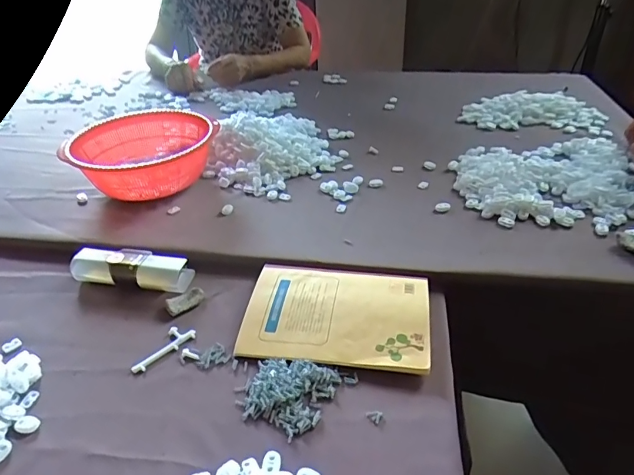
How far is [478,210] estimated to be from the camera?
0.699 metres

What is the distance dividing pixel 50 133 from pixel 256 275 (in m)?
0.777

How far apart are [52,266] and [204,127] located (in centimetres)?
35.5

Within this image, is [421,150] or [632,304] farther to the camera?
[421,150]

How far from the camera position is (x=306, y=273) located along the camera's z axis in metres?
0.590

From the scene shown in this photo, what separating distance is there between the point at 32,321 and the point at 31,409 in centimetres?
13.9

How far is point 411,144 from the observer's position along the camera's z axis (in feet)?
3.389

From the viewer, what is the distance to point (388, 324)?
50.4cm

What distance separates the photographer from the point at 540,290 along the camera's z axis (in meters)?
0.583

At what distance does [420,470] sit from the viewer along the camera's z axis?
1.291 feet

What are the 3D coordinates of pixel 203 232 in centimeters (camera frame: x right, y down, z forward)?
(-17.4, -0.8, 70.2)

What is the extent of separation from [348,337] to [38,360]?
13.63 inches

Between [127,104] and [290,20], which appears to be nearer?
[127,104]

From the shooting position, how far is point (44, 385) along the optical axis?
48.6 cm

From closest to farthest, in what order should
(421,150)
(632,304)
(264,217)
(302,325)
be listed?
(302,325) < (632,304) < (264,217) < (421,150)

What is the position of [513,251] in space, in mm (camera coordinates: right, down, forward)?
(259, 19, 604)

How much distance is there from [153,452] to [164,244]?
0.333 metres

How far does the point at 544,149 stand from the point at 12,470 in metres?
0.916

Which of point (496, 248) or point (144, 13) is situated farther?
point (144, 13)

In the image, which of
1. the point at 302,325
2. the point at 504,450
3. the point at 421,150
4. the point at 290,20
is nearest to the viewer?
the point at 302,325

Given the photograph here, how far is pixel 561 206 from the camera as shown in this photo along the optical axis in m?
0.692

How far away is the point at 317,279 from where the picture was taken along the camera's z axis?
575 millimetres

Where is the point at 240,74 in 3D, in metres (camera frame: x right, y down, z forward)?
(-0.218, -0.464, 1.304)
